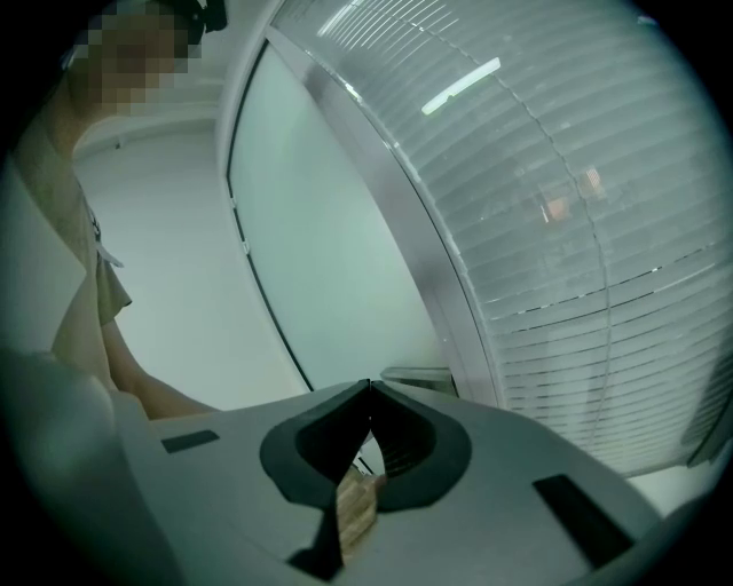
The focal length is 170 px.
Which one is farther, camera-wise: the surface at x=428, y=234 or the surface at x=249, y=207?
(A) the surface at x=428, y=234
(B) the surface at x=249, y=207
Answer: B
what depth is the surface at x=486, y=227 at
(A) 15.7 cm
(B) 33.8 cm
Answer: A
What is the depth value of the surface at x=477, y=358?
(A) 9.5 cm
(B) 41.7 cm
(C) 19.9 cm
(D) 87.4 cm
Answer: C
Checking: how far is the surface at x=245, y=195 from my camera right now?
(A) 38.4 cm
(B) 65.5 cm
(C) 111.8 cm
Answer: B
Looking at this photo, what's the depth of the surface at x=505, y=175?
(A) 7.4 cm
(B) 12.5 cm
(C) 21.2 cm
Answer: B
